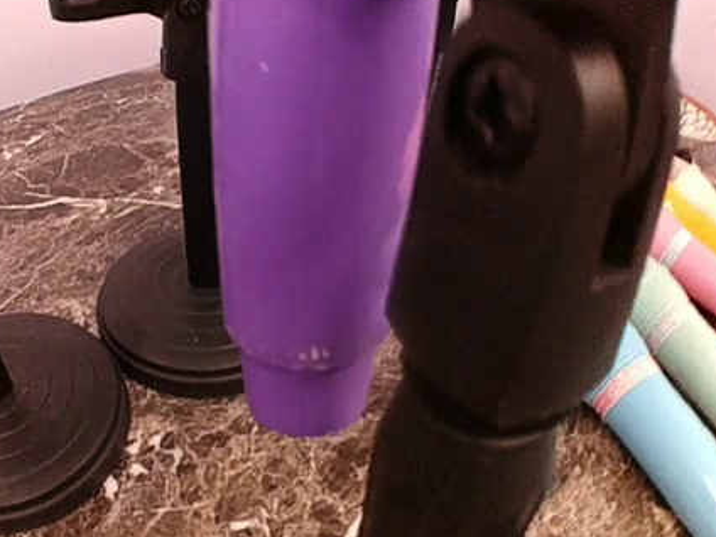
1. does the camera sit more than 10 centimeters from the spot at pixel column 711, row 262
yes
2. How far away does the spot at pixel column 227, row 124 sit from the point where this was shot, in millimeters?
Approximately 74 millimeters.
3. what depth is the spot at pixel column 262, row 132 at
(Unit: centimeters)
Maybe 7.0 centimeters.
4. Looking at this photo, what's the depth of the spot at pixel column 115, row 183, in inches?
I'd say 14.6 inches.
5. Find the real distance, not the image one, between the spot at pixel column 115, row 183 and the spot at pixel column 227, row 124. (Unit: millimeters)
Straight line: 334 millimeters.
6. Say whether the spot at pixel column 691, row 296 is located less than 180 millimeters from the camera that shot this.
no
